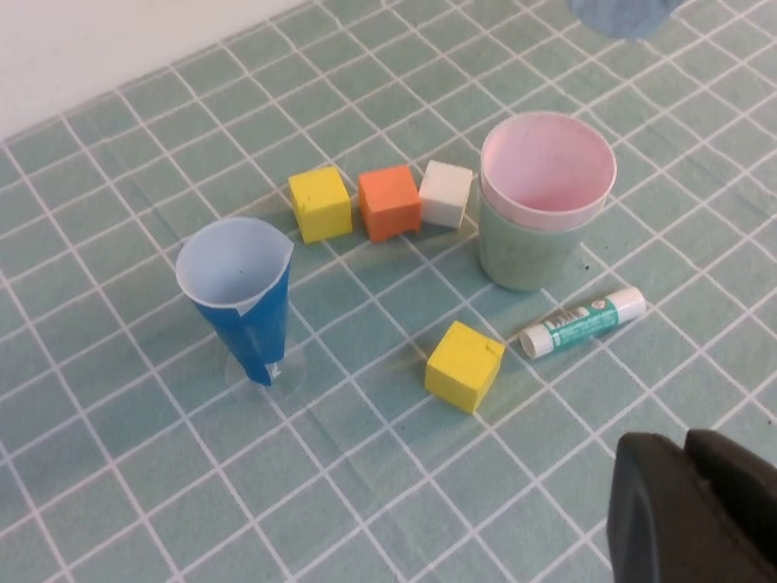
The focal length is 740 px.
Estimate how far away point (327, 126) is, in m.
0.581
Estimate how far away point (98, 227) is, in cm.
52.5
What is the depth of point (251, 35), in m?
0.635
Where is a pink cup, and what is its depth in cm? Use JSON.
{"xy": [546, 170], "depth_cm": 46.8}
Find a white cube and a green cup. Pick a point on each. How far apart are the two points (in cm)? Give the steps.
White cube: pixel (446, 196), depth ~ 50.8 cm
Green cup: pixel (522, 249), depth ~ 43.9 cm
Offset in the image plane ~ 5.8 cm
Depth offset = 50.8 - 43.9 = 6.9 cm
Total distance = sqrt(offset in the image plane**2 + depth offset**2) = sqrt(5.8**2 + 6.9**2) = 9.0 cm
